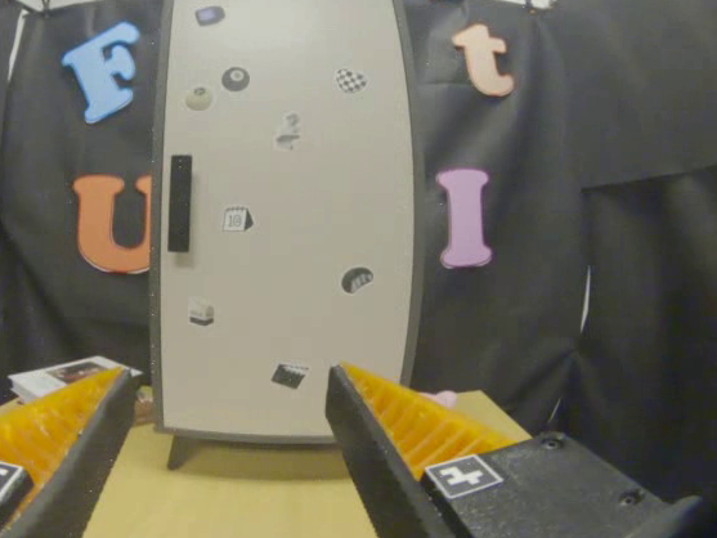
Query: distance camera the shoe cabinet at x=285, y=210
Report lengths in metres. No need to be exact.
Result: ~0.52 metres
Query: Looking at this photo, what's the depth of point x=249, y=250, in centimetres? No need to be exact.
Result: ~52 centimetres
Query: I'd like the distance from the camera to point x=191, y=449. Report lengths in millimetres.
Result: ~696 millimetres
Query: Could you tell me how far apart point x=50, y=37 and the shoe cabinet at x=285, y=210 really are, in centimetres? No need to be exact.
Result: ~118 centimetres
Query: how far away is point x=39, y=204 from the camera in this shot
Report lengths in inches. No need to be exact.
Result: ~36 inches
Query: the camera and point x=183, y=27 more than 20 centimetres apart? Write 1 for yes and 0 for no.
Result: 1
